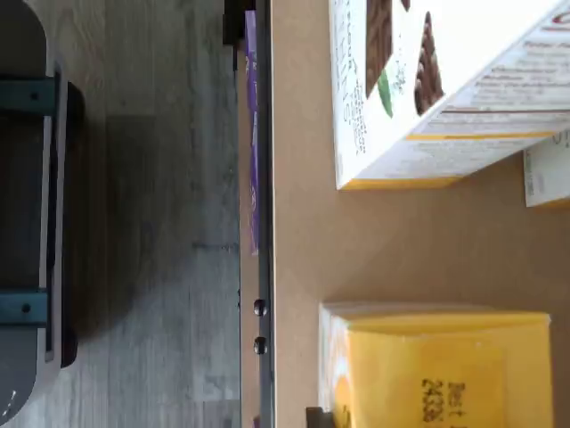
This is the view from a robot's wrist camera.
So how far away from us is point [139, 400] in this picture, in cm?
Approx. 91.8cm.
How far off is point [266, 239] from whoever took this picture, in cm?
Approx. 28.1cm.
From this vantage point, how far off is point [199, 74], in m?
Approx. 1.000m.
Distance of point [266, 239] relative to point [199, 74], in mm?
Approx. 790mm.
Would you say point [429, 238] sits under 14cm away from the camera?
No.
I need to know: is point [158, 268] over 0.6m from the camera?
Yes.
